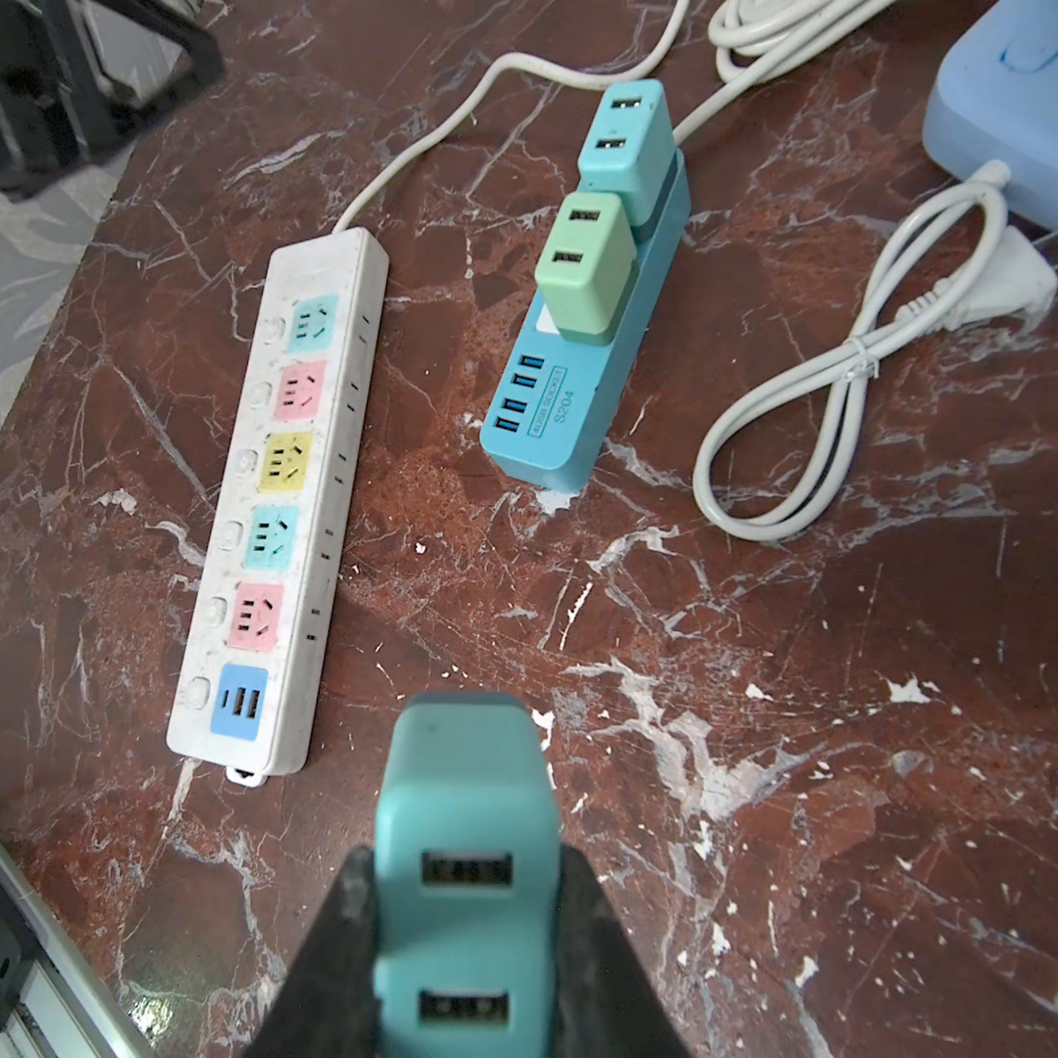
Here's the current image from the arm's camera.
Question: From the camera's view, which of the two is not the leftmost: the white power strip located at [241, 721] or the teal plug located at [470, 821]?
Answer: the teal plug

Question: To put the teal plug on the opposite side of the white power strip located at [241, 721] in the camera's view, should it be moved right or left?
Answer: left

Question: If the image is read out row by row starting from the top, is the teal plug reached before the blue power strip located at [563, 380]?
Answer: no

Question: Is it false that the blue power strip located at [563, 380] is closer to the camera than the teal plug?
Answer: yes

